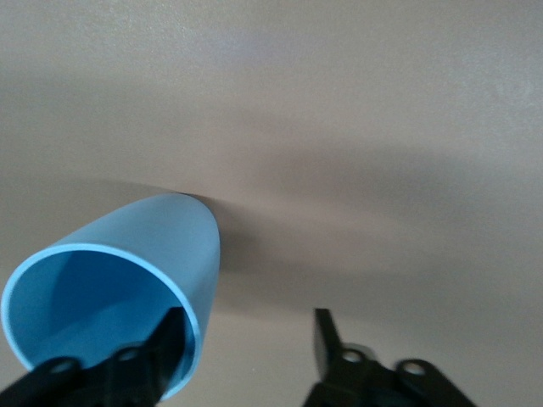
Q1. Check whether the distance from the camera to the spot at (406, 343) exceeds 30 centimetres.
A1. Nope

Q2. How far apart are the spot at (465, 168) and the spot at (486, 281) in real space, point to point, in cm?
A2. 8.8 centimetres

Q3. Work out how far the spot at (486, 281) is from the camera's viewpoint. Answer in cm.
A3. 23.4 centimetres

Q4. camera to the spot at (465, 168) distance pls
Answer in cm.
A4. 20.8 centimetres

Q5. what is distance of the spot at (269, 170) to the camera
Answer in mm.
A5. 211 millimetres

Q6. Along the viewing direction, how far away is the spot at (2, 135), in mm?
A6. 207 millimetres

